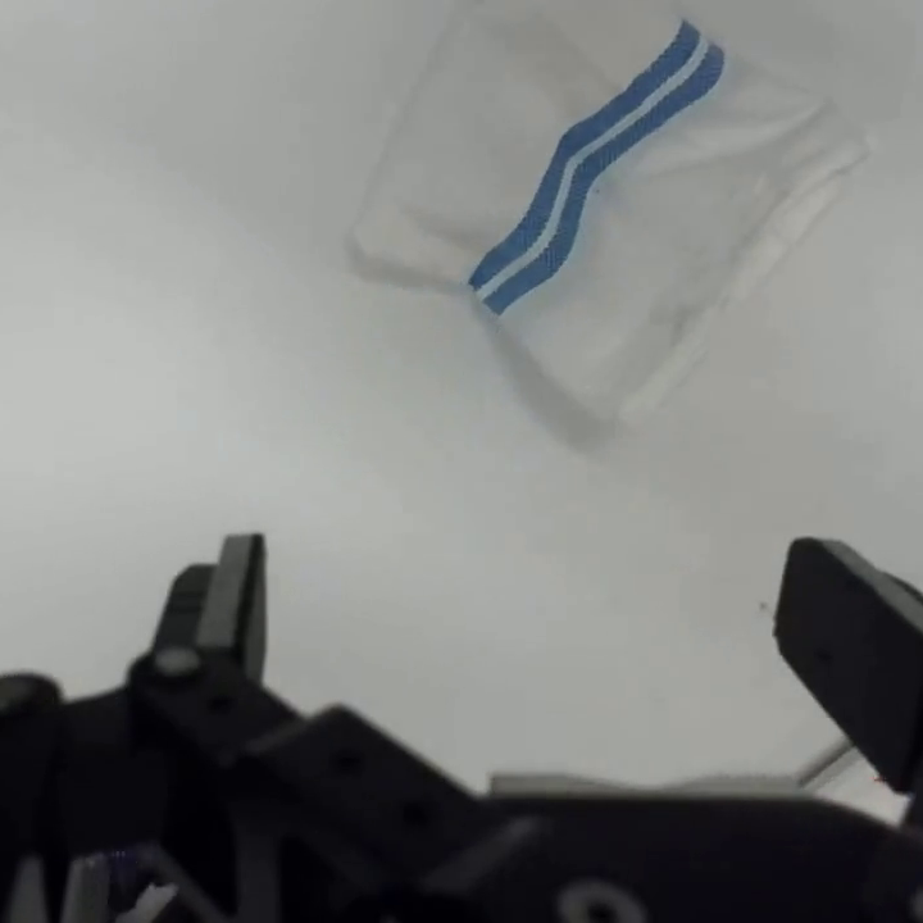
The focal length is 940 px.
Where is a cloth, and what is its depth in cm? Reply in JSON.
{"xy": [674, 217], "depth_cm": 39.7}
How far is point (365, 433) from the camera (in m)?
0.471
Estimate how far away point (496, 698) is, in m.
0.564
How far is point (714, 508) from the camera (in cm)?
48.5
